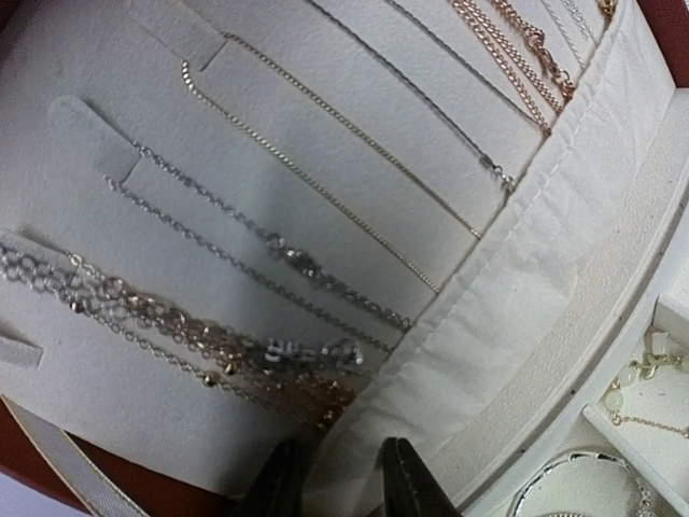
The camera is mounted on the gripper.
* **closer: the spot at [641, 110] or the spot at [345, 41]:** The spot at [345, 41]
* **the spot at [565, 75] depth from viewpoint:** 0.086m
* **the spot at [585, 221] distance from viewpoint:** 0.097m
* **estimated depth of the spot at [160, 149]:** 0.061m
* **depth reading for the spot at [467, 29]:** 0.074m
